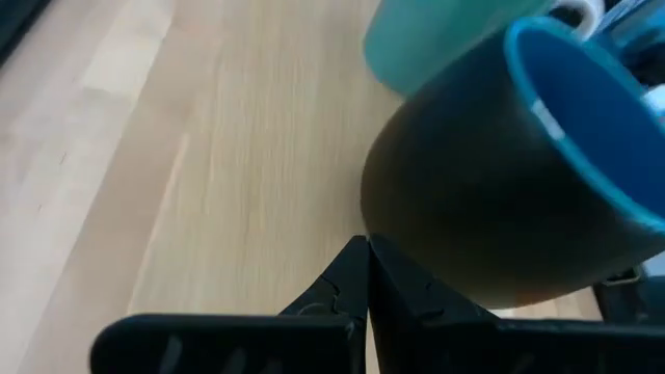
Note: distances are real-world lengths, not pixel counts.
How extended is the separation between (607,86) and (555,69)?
0.022m

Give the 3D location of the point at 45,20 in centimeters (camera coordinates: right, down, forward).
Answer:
(-27.1, -15.9, 31.1)

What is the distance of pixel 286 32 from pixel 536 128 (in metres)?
0.180

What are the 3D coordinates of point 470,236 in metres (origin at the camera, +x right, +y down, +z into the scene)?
(0.047, 0.016, 0.117)

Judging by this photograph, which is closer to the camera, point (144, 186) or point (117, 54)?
point (144, 186)

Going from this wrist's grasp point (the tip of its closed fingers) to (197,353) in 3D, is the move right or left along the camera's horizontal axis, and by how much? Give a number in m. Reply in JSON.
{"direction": "left", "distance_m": 0.025}

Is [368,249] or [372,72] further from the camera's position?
[372,72]

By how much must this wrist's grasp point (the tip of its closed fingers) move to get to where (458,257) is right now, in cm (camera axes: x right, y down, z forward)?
(3.5, 0.5, 1.3)

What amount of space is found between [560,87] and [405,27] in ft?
0.341

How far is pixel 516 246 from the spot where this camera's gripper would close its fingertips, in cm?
5.0

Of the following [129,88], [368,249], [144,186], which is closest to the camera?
[368,249]

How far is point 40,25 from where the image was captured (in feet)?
1.007

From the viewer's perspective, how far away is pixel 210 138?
0.166 meters

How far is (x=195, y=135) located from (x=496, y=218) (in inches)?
5.41

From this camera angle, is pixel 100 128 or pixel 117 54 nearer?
pixel 100 128

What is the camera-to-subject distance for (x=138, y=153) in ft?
0.955

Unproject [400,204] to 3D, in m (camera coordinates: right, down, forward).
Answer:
(0.026, 0.005, 0.135)

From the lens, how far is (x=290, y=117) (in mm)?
192

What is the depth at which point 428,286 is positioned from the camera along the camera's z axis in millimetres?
69

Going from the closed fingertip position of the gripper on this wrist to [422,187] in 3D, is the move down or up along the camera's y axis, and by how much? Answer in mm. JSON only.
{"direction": "up", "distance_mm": 20}

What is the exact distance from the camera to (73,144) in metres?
0.272

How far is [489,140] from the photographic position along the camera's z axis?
0.345 ft

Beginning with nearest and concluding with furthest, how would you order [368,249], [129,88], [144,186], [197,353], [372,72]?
[197,353] < [368,249] < [372,72] < [144,186] < [129,88]

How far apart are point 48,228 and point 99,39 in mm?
195

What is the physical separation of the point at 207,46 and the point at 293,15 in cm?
18.6

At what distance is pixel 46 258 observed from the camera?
0.757ft

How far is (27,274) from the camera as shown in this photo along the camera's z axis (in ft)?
0.730
